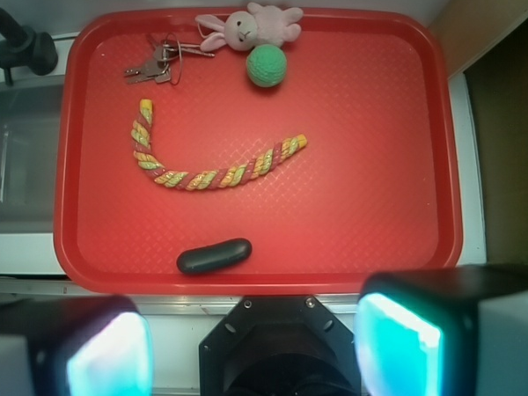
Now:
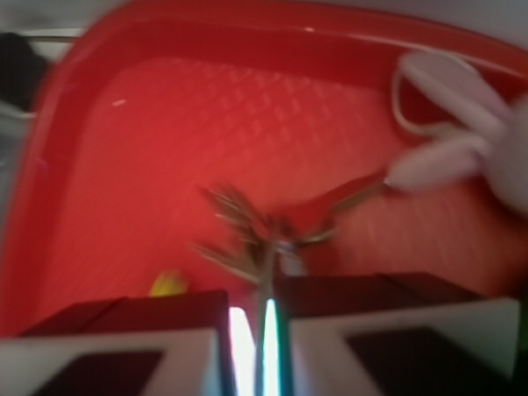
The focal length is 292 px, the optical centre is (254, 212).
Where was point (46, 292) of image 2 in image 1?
[86, 137]
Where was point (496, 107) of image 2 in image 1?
[222, 24]
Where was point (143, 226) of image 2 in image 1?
[127, 93]
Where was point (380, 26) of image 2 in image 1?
[190, 11]
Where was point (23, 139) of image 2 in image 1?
[47, 85]
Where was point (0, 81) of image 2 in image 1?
[43, 53]
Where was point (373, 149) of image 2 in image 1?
[199, 47]
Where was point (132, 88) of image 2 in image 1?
[107, 48]
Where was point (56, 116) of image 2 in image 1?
[78, 62]
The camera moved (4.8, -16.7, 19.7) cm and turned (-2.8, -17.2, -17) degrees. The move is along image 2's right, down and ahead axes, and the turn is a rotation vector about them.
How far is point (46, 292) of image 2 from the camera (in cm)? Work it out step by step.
Match in image 1: (86, 137)
Lens distortion: too large to triangulate
Depth by eye ≈ 13.0 cm
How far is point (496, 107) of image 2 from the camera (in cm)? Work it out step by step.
Match in image 1: (222, 24)
Lens distortion: too large to triangulate
Depth by eye ≈ 7.0 cm
